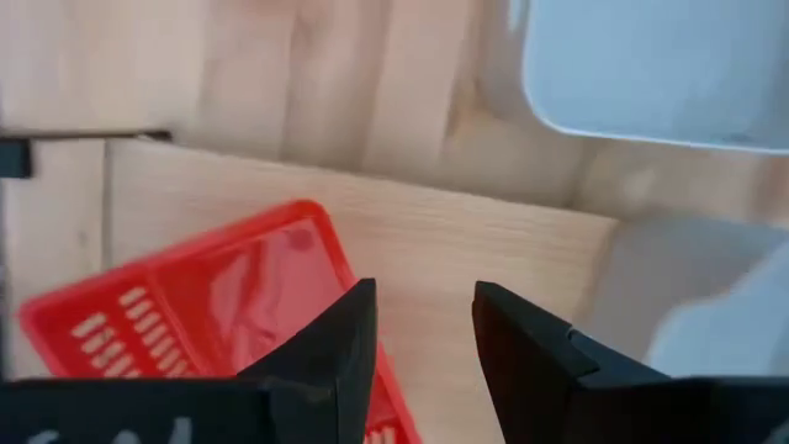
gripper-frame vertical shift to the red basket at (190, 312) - 2 in down
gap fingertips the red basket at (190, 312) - 6 in
